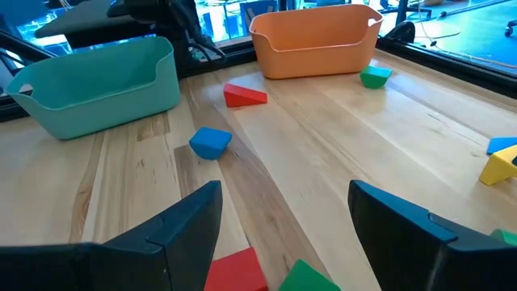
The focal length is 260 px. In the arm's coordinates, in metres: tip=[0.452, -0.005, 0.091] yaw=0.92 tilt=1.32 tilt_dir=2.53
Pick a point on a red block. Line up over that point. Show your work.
Red block: pixel (238, 267)
Going straight down, the gripper lands at: (297, 284)
Offset right in the picture ≈ -0.037 m
Offset up in the picture ≈ 0.014 m
Picture right, in the arm's axes = (cos(yaw), sin(yaw)) = (cos(0.92), sin(0.92)) = (0.606, 0.796)
Picture up, in the arm's axes = (-sin(yaw), cos(yaw)) = (-0.796, 0.606)
Move = offset right · picture right + offset up · picture up = -0.037 · (0.606, 0.796) + 0.014 · (-0.796, 0.606) = (-0.034, -0.021) m
Target = tip + move = (0.452, -0.005) + (-0.034, -0.021) = (0.418, -0.026) m
Distance to move = √((-0.034)² + (-0.021)²) = 0.040 m
Lined up already (within 0.02 m)? 0.040 ≥ 0.02, so no
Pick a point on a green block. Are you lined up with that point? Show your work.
Green block: pixel (311, 277)
Going straight down, the gripper lands at: (297, 284)
Offset right in the picture ≈ 0.008 m
Offset up in the picture ≈ 0.003 m
Picture right, in the arm's axes = (cos(yaw), sin(yaw)) = (cos(0.92), sin(0.92)) = (0.606, 0.796)
Picture up, in the arm's axes = (-sin(yaw), cos(yaw)) = (-0.796, 0.606)
Move = offset right · picture right + offset up · picture up = 0.008 · (0.606, 0.796) + 0.003 · (-0.796, 0.606) = (0.002, 0.008) m
Target = tip + move = (0.452, -0.005) + (0.002, 0.008) = (0.454, 0.003) m
Distance to move = √(0.002² + 0.008²) = 0.008 m
Lined up (within 0.02 m)? 0.008 < 0.02, so yes
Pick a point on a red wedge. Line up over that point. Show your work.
Red wedge: pixel (241, 95)
Going straight down, the gripper lands at: (297, 284)
Offset right in the picture ≈ -0.053 m
Offset up in the picture ≈ 0.265 m
Picture right, in the arm's axes = (cos(yaw), sin(yaw)) = (cos(0.92), sin(0.92)) = (0.606, 0.796)
Picture up, in the arm's axes = (-sin(yaw), cos(yaw)) = (-0.796, 0.606)
Move = offset right · picture right + offset up · picture up = -0.053 · (0.606, 0.796) + 0.265 · (-0.796, 0.606) = (-0.243, 0.118) m
Target = tip + move = (0.452, -0.005) + (-0.243, 0.118) = (0.209, 0.113) m
Distance to move = √((-0.243)² + 0.118²) = 0.270 m
Lined up already (within 0.02 m)? 0.270 ≥ 0.02, so no
